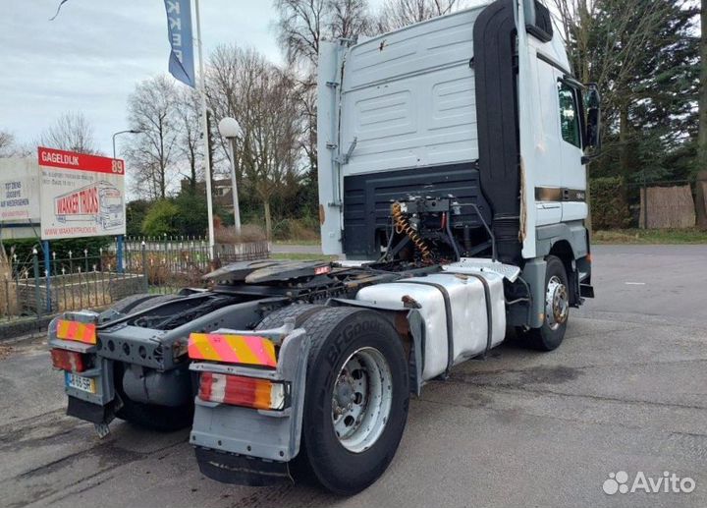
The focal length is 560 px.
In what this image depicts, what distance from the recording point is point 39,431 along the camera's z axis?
413cm

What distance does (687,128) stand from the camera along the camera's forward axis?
949 inches

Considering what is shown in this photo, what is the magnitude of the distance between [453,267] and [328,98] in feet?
8.54

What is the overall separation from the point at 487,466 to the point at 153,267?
836cm

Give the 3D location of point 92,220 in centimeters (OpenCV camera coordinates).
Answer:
(-427, -55, 916)

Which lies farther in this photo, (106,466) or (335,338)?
(106,466)

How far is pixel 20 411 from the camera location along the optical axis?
457 cm

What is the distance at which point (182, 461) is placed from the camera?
3539 mm

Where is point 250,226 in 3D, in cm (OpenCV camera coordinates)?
(-249, -67, 1357)

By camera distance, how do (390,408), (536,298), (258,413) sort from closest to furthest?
(258,413)
(390,408)
(536,298)

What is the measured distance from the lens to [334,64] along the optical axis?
20.9ft

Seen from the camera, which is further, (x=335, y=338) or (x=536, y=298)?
(x=536, y=298)

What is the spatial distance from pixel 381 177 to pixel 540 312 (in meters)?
2.22

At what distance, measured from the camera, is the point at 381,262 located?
565 cm

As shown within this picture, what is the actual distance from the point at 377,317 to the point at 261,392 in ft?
2.98

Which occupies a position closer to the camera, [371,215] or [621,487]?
[621,487]

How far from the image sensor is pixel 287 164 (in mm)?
31703

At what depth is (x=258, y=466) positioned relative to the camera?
2617 mm

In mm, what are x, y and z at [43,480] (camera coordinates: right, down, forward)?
(-1840, 1348, 3320)

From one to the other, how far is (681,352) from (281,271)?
13.9 feet

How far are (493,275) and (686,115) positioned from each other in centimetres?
2417

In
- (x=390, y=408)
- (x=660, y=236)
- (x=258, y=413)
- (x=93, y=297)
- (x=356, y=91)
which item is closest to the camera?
(x=258, y=413)

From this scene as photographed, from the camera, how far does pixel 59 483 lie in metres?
3.28
